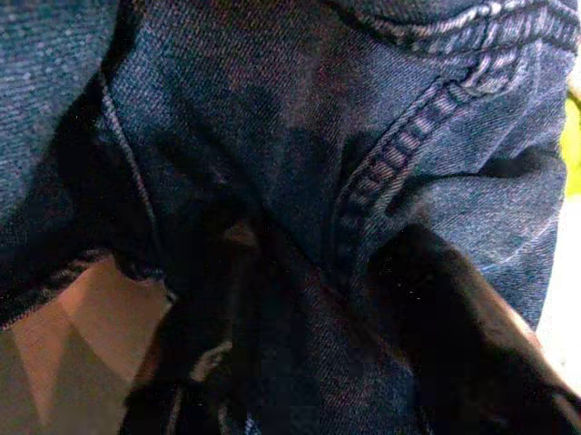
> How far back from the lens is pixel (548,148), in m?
~0.106 meters
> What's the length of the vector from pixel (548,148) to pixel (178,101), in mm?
~103 millimeters
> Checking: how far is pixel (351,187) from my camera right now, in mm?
~84 millimeters
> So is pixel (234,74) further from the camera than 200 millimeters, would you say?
no
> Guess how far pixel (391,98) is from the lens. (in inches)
~3.2 inches
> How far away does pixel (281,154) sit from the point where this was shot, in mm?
~85 millimeters
